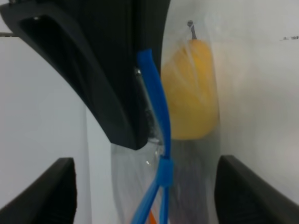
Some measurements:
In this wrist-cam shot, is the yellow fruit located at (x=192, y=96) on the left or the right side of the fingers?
The answer is right.
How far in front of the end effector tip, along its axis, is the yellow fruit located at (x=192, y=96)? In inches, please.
The yellow fruit located at (x=192, y=96) is 4.6in ahead.
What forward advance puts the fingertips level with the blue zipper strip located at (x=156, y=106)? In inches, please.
About 0.2in along the axis.
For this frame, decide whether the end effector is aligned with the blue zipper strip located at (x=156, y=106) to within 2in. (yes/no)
Yes.
